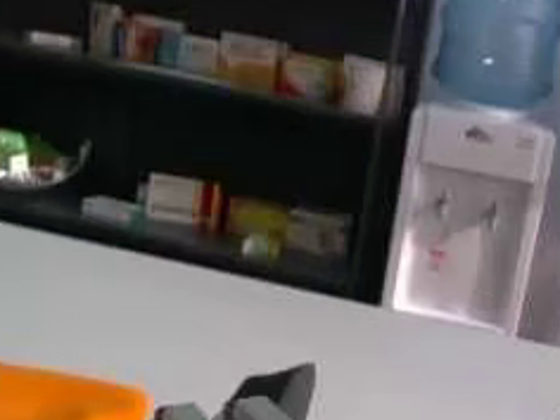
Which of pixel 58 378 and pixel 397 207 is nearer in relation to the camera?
pixel 58 378

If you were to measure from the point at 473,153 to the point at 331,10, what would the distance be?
1.981 feet

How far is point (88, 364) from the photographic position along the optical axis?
55.7 centimetres

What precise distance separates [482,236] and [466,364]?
1011 mm

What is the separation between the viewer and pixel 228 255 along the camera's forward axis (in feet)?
6.08

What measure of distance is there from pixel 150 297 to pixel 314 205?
4.456 feet

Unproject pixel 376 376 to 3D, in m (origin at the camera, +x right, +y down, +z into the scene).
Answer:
(0.072, 0.122, 0.577)

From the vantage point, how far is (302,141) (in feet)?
6.55

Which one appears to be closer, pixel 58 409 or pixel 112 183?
pixel 58 409

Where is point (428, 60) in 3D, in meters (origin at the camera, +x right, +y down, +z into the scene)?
(0.342, -0.344, 1.778)

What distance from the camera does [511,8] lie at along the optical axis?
1.52 meters

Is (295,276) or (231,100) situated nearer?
(295,276)

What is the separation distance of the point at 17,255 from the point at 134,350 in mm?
213

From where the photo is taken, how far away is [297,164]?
2.02 meters

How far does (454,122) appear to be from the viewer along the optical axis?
5.026ft

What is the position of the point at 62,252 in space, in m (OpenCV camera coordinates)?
(-0.190, 0.038, 0.755)

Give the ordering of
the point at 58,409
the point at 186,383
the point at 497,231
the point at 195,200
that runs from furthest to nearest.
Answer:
1. the point at 195,200
2. the point at 497,231
3. the point at 186,383
4. the point at 58,409

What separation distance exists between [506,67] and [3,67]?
1.36m

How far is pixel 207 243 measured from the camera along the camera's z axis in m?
1.91

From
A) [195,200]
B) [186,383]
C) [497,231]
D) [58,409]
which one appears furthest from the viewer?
[195,200]

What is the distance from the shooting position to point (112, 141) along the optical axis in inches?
85.71

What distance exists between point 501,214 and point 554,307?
428mm

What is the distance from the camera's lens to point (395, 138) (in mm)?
1728
